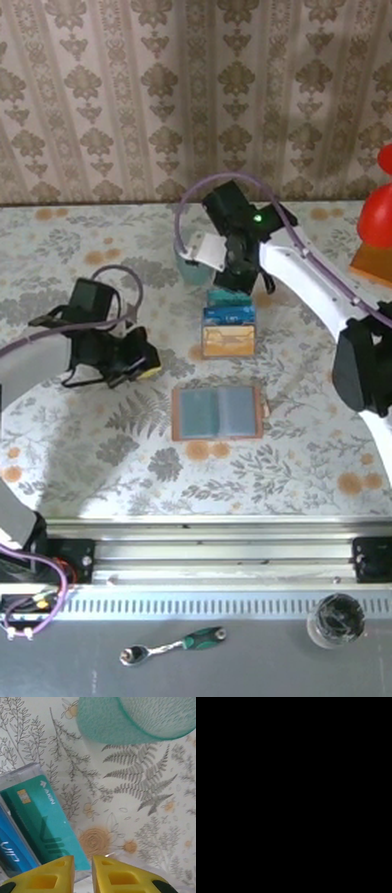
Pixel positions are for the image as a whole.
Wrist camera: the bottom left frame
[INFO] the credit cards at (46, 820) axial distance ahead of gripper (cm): 4.0
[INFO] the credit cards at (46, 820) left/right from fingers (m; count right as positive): -0.028
